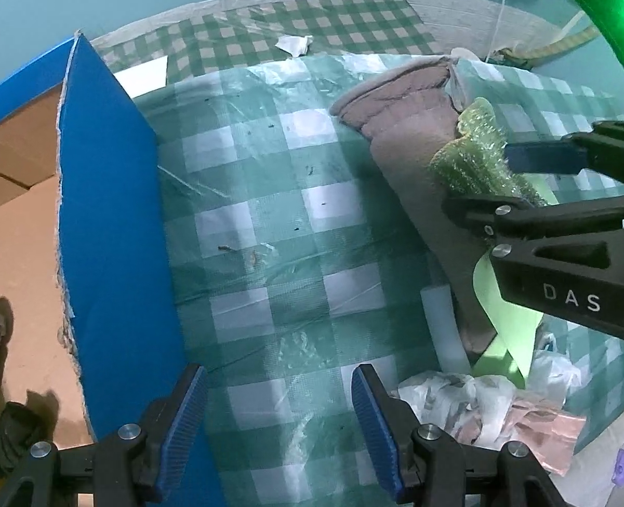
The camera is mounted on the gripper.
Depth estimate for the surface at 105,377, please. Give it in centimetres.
Roughly 8.1 cm from the viewpoint.
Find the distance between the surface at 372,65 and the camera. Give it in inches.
Its depth is about 8.8 in.
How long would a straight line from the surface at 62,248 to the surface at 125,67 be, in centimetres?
I get 77.4 cm.
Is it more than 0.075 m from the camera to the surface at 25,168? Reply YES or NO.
YES
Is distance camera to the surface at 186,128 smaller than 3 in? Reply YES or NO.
NO
